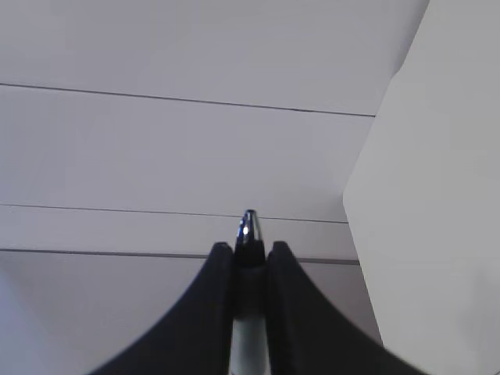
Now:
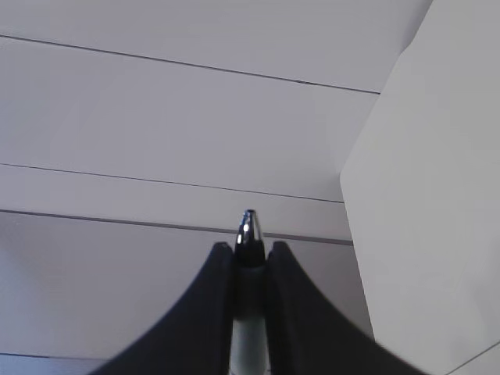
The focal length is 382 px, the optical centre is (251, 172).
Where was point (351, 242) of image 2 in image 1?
[357, 261]
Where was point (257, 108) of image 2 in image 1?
[255, 137]
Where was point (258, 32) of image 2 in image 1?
[252, 65]
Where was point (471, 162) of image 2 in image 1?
[470, 186]
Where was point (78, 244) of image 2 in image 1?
[83, 280]
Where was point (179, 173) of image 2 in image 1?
[181, 203]
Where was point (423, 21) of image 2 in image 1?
[412, 46]
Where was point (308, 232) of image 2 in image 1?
[314, 254]
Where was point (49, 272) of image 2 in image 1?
[56, 310]
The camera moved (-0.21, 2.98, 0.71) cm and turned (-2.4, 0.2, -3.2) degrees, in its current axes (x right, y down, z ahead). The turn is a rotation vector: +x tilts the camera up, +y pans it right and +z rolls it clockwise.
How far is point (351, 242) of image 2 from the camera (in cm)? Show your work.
Same point in image 1: (357, 261)
Lens distortion: small
With the camera's turn undone = (357, 261) rotated by (2.4, -0.2, 3.2) degrees = (350, 250)
Parallax in y = 250 - 242 = 8 px, too small to triangulate
Estimated depth ≈ 141.4 cm
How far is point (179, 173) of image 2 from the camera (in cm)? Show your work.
Same point in image 1: (181, 203)
Lens distortion: small
With the camera's turn undone = (181, 203) rotated by (2.4, -0.2, 3.2) degrees = (179, 183)
Parallax in y = 183 - 173 = 10 px
Pixels from centre = 183 - 172 = 11 px
Depth = (focal length · move down - pixels from centre · move ahead) / parallax = (382 · 2.98 - 11 · 0.71) / 10 = (1138.36 - 7.81) / 10 = 1130.55 / 10 = 113.1 cm
